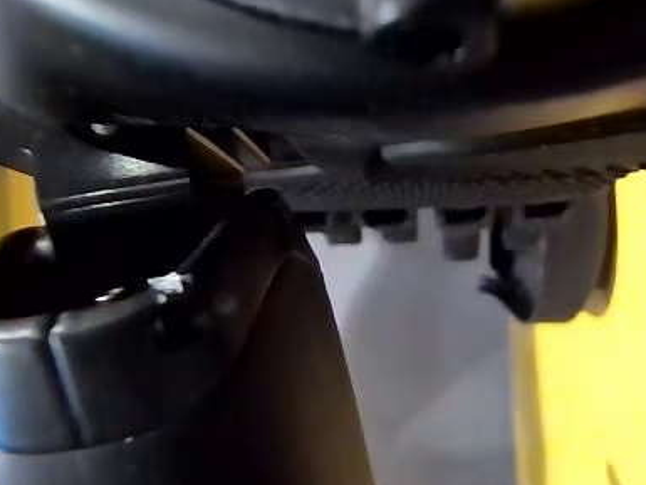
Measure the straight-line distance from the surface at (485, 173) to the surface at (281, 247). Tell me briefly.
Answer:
About 3.3 cm, straight-line.
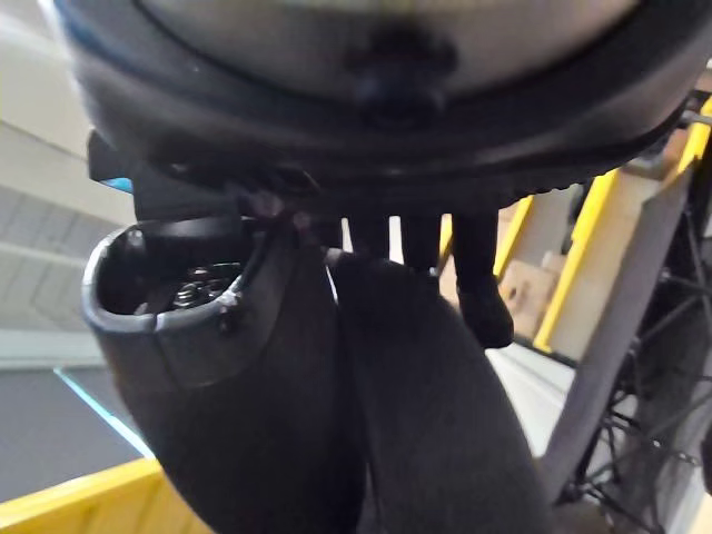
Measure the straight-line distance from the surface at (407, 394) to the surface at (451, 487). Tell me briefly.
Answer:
About 1.7 cm, straight-line.
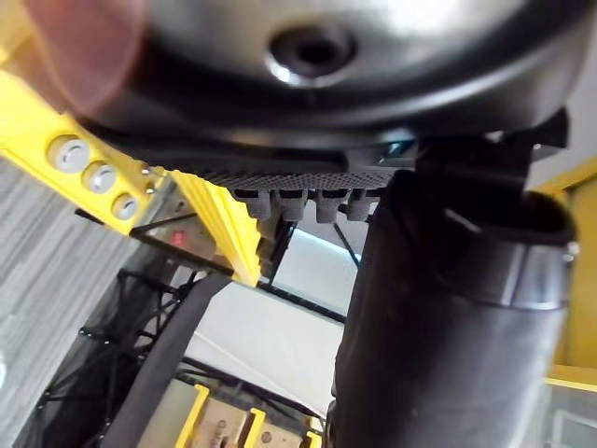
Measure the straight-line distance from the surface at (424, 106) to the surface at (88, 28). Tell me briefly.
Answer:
About 5.1 cm, straight-line.
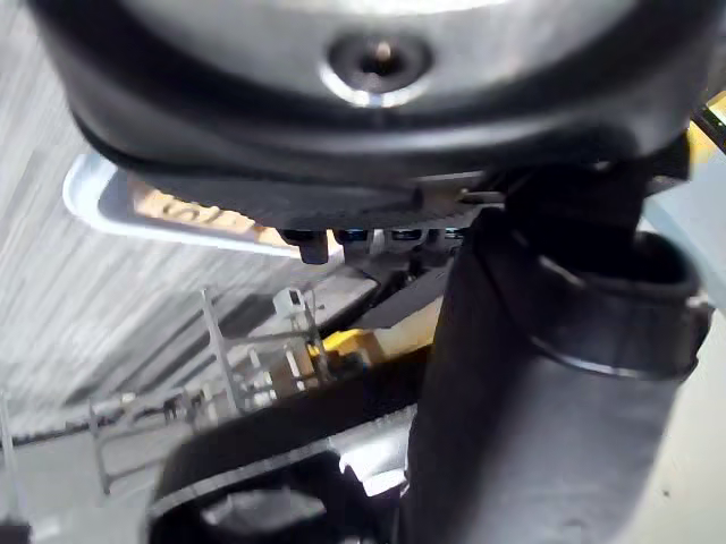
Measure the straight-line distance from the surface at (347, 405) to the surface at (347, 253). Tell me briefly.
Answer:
About 5.1 cm, straight-line.
